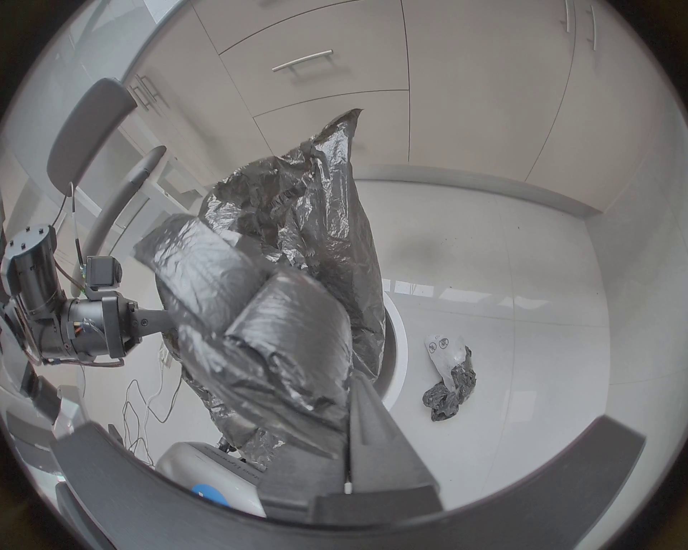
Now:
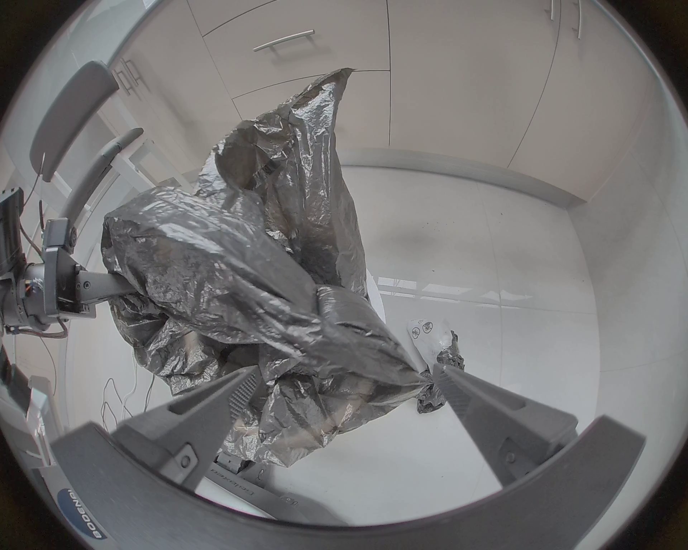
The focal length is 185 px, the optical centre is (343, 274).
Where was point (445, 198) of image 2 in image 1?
[463, 212]
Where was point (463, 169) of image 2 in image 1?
[481, 182]
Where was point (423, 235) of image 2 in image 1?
[441, 251]
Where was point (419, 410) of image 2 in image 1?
[433, 419]
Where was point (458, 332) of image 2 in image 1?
[472, 347]
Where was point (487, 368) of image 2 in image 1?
[498, 380]
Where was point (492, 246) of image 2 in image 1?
[509, 261]
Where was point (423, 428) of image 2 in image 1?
[436, 435]
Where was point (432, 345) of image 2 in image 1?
[447, 359]
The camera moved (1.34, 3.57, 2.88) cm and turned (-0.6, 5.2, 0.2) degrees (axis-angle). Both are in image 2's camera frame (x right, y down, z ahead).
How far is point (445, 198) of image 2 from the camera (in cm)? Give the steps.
Same point in image 1: (463, 212)
Lens distortion: too large to triangulate
Depth ~ 51.7 cm
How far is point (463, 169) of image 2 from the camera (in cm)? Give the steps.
Same point in image 1: (481, 182)
Lens distortion: too large to triangulate
Depth ~ 50.8 cm
